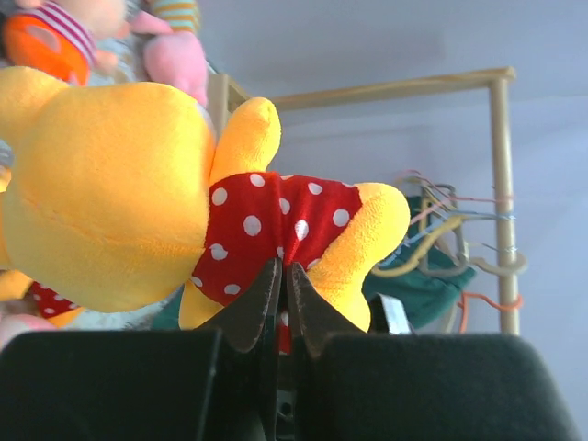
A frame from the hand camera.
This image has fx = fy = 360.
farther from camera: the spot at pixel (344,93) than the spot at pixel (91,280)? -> Yes.
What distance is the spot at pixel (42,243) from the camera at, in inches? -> Roughly 5.4 inches from the viewpoint.
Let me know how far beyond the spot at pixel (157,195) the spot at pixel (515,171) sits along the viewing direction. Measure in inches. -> by 26.0 inches
